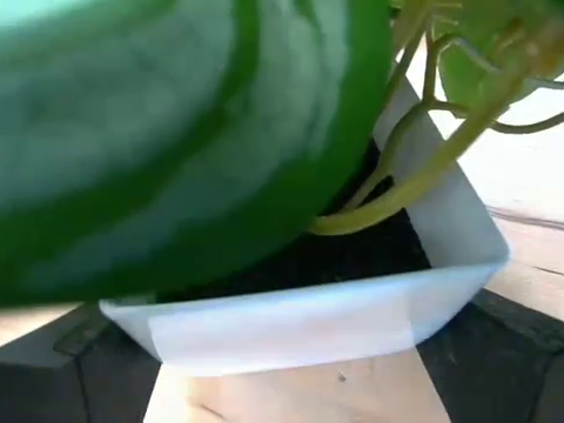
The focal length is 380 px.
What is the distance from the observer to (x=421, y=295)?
70 mm

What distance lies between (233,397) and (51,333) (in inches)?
2.53

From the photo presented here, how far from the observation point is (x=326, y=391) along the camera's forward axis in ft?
0.357

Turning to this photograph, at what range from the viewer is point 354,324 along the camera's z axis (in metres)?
0.077

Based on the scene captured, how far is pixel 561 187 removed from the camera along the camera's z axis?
0.156 metres

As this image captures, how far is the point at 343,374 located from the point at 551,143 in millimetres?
139

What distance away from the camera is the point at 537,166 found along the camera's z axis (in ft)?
0.537

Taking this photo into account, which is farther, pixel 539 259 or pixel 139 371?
pixel 539 259

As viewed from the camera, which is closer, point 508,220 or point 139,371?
point 139,371

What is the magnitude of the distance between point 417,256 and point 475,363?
0.081 feet

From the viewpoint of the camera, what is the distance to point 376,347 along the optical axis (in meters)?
0.091

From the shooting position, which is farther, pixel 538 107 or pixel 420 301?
pixel 538 107

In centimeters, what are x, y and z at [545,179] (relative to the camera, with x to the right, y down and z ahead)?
(10.7, -1.3, 15.9)

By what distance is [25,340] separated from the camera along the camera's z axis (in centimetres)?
5.7

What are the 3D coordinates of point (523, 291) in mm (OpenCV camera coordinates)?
(79, 26, 128)

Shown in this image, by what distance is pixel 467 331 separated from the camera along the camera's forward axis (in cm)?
8.0

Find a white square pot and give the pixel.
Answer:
(295,323)

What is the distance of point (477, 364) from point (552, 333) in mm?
16
